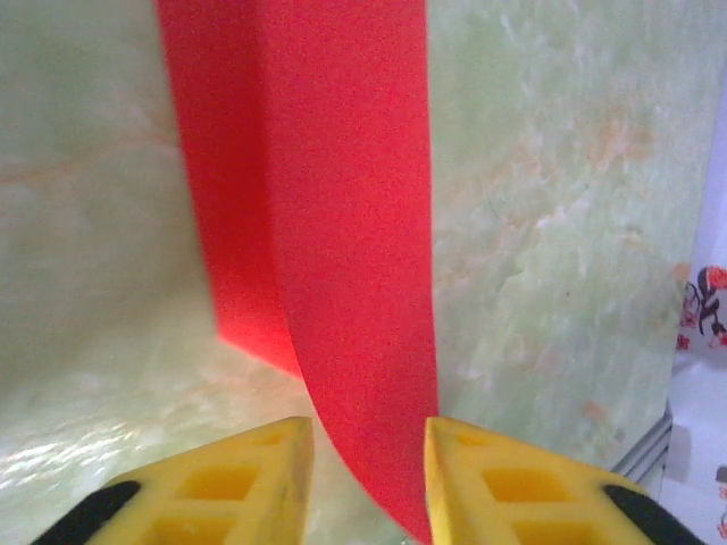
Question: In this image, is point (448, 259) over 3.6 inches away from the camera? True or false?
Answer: True.

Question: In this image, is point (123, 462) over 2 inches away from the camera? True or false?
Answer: True.

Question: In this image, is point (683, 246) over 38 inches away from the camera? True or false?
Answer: False.

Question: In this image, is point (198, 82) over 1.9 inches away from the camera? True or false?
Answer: True.

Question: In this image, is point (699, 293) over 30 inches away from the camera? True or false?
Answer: False.

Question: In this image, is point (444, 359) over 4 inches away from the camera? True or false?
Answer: True.

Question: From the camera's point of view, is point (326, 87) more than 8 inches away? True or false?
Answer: False.

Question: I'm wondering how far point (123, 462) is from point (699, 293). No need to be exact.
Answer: 26 inches.

